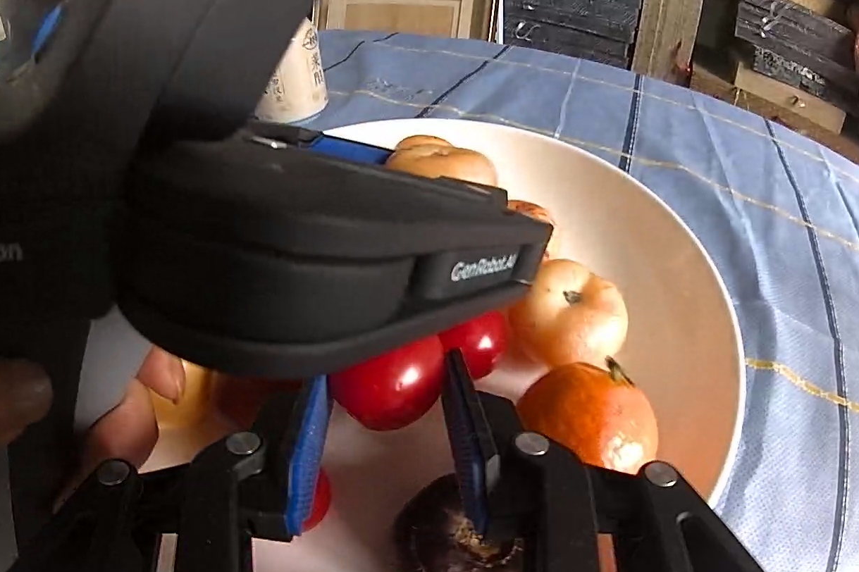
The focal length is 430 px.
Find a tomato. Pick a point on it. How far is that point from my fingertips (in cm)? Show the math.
Where the fingertips would meet: pixel (389, 373), depth ≈ 12.9 cm
Tomato: pixel (390, 390), depth ≈ 10.3 cm
Forward = object depth − fingertip depth = 10.3 − 12.9 = -2.6 cm
Right of the fingertips ≈ 0.0 cm
Down from the fingertips ≈ -0.3 cm
Total distance = √(forward² + right² + down²) = √((-2.6)² + 0.0² + (-0.3)²) = 2.6 cm
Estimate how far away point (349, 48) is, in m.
0.497
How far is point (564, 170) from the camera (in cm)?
21.1
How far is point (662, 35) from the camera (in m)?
0.856
